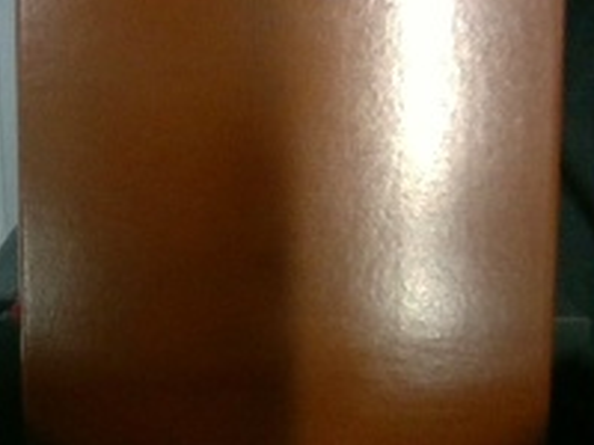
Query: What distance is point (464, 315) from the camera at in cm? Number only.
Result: 7.1
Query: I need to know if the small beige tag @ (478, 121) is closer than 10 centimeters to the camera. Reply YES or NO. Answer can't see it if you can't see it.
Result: can't see it
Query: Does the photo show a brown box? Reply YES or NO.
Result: YES
